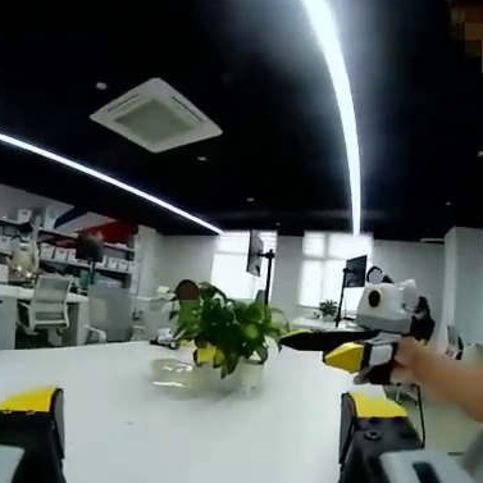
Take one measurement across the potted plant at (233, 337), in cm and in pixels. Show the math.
Actual size ≈ 29.8 cm
Edges: (178, 314), (267, 351)
Apparent size = sqrt((267 - 178)^2 + (351 - 314)^2) = 96 px
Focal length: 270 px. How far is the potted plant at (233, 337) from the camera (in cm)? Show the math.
Depth = focal length * actual size / apparent size = 270 * 29.8 / 96 = 83.8 cm
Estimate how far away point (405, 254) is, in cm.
478.3
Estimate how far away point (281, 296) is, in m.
5.85
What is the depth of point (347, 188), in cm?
361.5
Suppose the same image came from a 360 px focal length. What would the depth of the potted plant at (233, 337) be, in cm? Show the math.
Depth = focal length * actual size / apparent size = 360 * 29.8 / 96 = 111.8 cm
